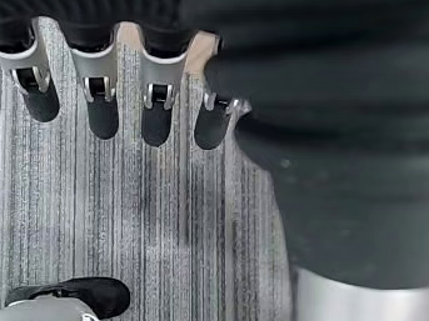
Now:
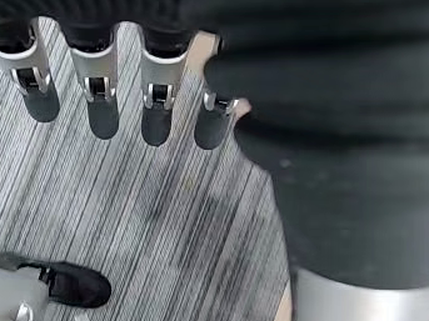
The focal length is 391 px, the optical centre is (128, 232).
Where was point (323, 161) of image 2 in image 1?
on the gripper
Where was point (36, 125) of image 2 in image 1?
out of view
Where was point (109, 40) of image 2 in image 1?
on the gripper
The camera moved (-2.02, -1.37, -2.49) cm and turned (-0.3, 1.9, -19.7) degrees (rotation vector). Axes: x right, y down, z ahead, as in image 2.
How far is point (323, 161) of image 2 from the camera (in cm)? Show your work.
Match in image 1: it moves with the camera, so can't triangulate
Depth by eye ≈ 5.6 cm
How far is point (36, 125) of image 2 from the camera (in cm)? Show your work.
Match in image 1: out of view, so can't triangulate
Depth by eye ≈ 61.1 cm
